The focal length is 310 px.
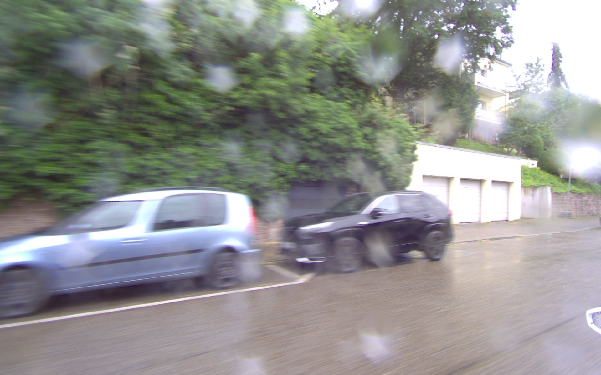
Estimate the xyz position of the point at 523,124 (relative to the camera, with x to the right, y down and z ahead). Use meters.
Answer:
(17.85, -5.11, 24.98)

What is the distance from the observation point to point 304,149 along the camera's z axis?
10178mm

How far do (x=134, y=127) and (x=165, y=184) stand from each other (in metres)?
1.61

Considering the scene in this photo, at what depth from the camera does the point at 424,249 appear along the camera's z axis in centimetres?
726

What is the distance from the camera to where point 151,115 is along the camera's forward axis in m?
8.01

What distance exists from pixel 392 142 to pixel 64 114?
1023cm

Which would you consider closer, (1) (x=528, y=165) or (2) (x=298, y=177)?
(2) (x=298, y=177)

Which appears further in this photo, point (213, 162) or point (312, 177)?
point (312, 177)

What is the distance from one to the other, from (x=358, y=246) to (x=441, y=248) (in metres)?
2.60

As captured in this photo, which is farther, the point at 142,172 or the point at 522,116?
the point at 522,116

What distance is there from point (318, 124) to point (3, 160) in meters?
8.10

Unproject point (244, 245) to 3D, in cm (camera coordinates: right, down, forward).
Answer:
(-99, 91, 520)

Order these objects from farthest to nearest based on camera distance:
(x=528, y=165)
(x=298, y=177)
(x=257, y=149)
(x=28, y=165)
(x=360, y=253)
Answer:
(x=528, y=165)
(x=298, y=177)
(x=257, y=149)
(x=28, y=165)
(x=360, y=253)

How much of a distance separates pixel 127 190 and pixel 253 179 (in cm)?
340

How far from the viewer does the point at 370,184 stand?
12.1 m

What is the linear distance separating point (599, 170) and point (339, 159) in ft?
78.6

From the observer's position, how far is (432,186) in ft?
49.9

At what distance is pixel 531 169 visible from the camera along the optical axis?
2393 centimetres

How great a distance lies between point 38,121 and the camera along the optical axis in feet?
22.7

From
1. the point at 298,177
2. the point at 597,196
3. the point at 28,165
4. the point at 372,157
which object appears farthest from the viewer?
the point at 597,196

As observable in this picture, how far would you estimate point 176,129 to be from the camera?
27.5 ft

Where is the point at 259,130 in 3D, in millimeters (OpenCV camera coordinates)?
(-1336, -1782, 9604)

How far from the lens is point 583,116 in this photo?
3177cm
